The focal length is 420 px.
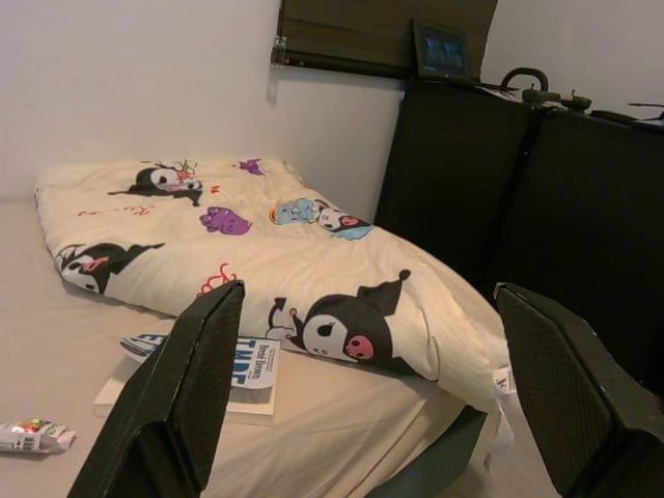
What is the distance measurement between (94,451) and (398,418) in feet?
1.916

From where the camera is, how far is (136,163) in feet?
3.355

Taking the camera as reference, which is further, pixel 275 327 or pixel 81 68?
pixel 81 68

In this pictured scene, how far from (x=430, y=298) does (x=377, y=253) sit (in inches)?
5.25

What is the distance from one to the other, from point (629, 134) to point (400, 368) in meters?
0.799

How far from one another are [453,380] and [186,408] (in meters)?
0.558

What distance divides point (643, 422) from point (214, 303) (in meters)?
0.081

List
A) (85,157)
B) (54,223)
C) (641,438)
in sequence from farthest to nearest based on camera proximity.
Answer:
1. (85,157)
2. (54,223)
3. (641,438)

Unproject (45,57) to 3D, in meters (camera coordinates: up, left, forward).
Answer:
(0.389, 0.597, 0.862)

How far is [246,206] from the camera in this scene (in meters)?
0.966

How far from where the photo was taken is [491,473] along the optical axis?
3.391ft

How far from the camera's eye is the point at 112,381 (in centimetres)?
50.5

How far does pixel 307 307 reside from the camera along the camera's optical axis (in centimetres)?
59.5

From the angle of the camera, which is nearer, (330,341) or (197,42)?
(330,341)

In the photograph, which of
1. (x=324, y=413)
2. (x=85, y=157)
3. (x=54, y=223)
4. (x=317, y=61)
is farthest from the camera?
(x=317, y=61)

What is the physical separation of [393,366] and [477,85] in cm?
99.4

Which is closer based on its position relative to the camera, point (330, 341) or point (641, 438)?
point (641, 438)

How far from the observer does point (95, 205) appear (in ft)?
2.902

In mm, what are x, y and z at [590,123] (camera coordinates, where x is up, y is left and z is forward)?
(294, -617, 1009)

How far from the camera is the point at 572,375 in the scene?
7.7 cm

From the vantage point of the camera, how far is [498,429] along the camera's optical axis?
57.8cm

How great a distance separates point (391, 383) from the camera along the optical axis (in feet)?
1.942

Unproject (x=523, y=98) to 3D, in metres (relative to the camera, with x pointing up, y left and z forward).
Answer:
(0.428, -0.545, 1.209)
